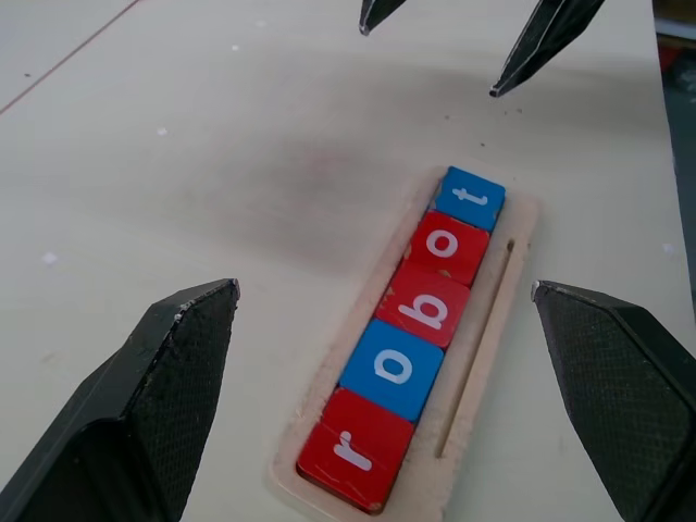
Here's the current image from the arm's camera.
**Question:** depth from camera for pixel (x=461, y=340)
No need to be exact. Reply in plain English.
**Answer:** The distance from the camera to pixel (x=461, y=340) is 7 inches.

**Question:** depth from camera for pixel (x=476, y=419)
No need to be exact. Reply in plain English.
**Answer:** The distance from the camera to pixel (x=476, y=419) is 6 inches.

**Question:** depth from camera for pixel (x=628, y=462)
No need to be exact. Reply in plain English.
**Answer:** The distance from the camera to pixel (x=628, y=462) is 3 inches.

